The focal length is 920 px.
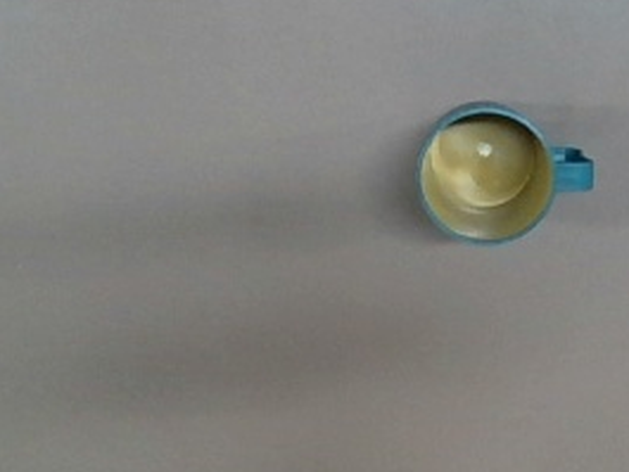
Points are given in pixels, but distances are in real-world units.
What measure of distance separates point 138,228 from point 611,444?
1.231ft

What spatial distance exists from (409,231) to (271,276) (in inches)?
4.10

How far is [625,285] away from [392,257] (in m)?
0.165

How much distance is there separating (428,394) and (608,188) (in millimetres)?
198

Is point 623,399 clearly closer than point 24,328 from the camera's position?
Yes

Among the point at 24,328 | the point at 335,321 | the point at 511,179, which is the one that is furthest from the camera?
the point at 24,328

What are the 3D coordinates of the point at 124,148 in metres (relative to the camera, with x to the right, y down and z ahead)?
(-0.129, -0.061, 0.665)

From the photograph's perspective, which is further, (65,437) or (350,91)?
(65,437)

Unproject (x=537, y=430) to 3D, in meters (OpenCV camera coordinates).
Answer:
(0.164, 0.143, 0.659)

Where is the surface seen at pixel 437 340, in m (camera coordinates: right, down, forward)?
(0.089, 0.075, 0.656)

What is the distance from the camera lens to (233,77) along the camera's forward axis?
2.098 ft

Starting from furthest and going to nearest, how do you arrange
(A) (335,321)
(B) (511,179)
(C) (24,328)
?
(C) (24,328) → (A) (335,321) → (B) (511,179)

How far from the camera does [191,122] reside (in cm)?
65.2

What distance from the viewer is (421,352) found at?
0.661 meters

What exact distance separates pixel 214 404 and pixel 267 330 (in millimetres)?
71

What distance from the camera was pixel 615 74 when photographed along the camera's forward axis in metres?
0.592

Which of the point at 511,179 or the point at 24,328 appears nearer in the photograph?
the point at 511,179

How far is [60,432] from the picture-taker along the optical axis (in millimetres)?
725

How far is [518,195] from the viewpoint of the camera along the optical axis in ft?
2.006

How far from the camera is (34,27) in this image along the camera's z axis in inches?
25.84

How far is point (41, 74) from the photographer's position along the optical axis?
663 mm

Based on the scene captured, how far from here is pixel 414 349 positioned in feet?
2.170

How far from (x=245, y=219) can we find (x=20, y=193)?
0.161m
